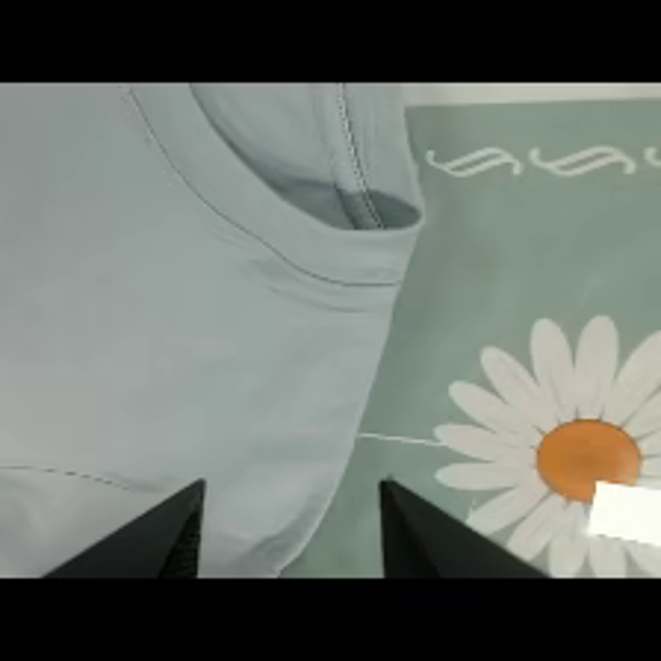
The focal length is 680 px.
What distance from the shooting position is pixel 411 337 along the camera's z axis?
0.28 metres

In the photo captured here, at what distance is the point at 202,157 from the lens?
27.4 cm

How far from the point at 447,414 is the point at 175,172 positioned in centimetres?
15.2

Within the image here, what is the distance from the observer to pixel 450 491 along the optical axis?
29.9 centimetres

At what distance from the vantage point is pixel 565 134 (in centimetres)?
22.8

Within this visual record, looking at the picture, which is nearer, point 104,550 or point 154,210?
point 104,550

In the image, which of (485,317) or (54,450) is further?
(54,450)

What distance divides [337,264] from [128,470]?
0.17 metres

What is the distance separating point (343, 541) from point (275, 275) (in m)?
0.14

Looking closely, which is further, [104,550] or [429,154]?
[429,154]

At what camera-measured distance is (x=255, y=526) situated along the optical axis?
34.6cm

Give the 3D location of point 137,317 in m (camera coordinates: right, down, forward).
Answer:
(-0.070, -0.024, 0.317)

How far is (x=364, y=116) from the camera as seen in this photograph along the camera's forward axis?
0.25 m

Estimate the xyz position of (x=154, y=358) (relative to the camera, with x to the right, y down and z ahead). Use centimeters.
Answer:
(-6.3, -0.5, 32.3)

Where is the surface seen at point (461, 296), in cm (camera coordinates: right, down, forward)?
(6.7, -2.8, 26.2)

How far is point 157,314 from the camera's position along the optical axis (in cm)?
31.3

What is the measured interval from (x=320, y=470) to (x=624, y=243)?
0.16m

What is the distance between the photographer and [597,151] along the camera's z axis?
8.92 inches

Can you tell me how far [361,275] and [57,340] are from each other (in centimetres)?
16.2

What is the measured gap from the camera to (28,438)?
37.5cm

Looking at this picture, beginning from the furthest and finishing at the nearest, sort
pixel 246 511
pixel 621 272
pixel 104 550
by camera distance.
pixel 246 511 > pixel 621 272 > pixel 104 550

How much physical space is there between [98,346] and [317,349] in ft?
0.37

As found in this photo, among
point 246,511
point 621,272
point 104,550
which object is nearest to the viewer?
point 104,550
